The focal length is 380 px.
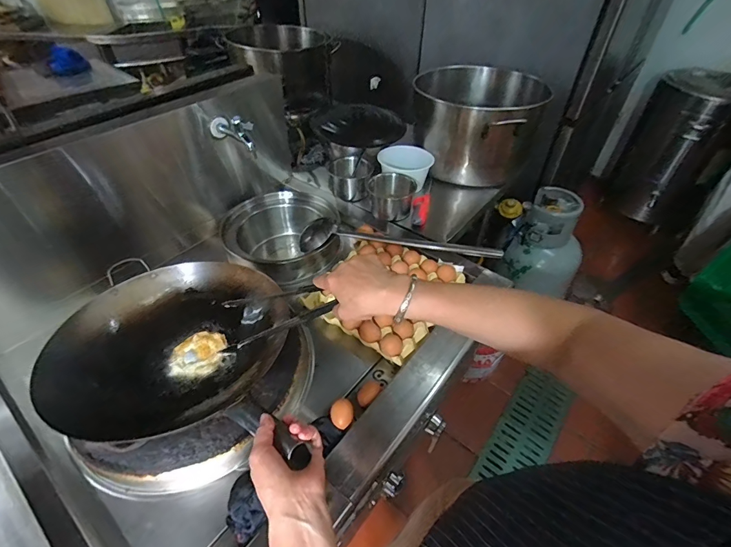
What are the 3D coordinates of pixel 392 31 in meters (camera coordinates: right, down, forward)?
(0.115, -1.011, 1.568)

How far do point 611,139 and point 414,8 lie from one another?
119.1 cm

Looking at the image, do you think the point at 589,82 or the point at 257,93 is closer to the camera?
the point at 257,93

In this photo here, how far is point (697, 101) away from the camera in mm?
1553

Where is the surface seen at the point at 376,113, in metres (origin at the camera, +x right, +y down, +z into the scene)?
(0.035, -0.500, 1.169)

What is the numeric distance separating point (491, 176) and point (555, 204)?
1.024 ft

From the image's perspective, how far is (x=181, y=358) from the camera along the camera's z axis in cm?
70.1

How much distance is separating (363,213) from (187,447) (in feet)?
2.372

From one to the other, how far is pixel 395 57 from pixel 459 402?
57.62 inches

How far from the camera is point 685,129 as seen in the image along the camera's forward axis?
1622mm

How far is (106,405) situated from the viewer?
57.9 cm

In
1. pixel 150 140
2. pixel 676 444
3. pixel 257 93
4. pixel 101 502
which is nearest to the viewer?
pixel 676 444

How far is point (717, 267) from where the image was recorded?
123.0 centimetres

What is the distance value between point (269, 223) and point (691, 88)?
1.791 m

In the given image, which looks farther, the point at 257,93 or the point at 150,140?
the point at 257,93

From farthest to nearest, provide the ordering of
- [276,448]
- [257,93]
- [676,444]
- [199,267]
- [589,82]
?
[589,82]
[257,93]
[199,267]
[276,448]
[676,444]

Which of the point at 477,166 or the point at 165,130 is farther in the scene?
the point at 477,166

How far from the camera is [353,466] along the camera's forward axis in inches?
31.87

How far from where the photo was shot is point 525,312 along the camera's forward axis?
384 millimetres

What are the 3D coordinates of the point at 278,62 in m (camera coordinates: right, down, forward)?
(-0.339, -0.825, 1.464)

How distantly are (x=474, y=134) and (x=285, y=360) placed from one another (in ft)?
2.705

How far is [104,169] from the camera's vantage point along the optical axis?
3.327ft

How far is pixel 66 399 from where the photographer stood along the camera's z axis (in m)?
0.550
